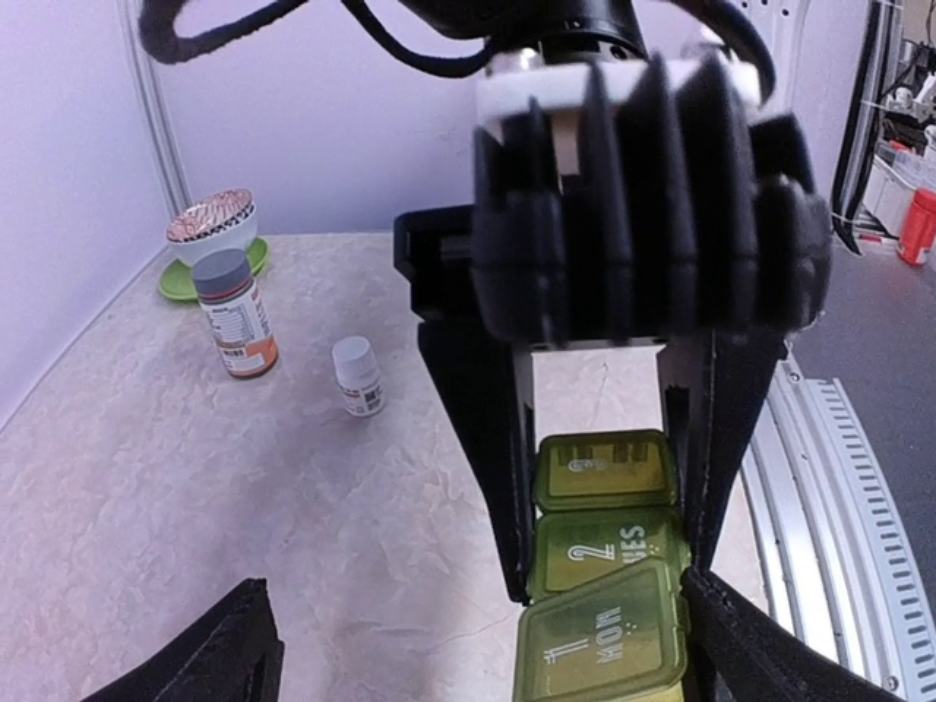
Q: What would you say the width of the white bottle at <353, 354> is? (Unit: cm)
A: 3.2 cm or so.
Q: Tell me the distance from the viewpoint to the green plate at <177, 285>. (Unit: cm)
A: Looks like 55.6 cm.
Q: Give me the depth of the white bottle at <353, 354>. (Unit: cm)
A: I'd say 37.2 cm.
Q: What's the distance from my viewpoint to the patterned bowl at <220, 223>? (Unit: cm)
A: It's about 57.4 cm away.
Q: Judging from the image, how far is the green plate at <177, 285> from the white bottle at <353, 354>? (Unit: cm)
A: Approximately 33.6 cm.
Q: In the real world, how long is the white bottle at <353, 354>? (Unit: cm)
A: Approximately 6.3 cm.
